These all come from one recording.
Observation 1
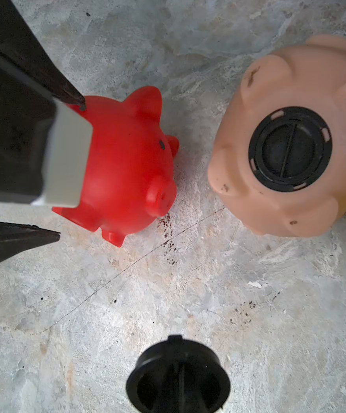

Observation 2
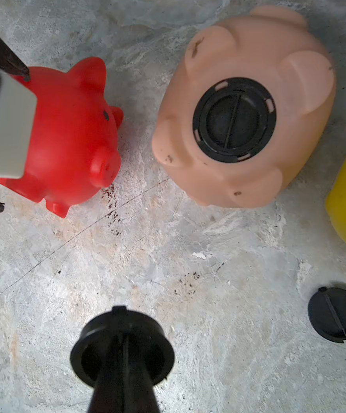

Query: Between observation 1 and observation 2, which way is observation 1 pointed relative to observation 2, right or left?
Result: left
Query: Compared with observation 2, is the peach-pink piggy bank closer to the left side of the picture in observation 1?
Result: no
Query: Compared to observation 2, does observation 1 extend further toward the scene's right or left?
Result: left
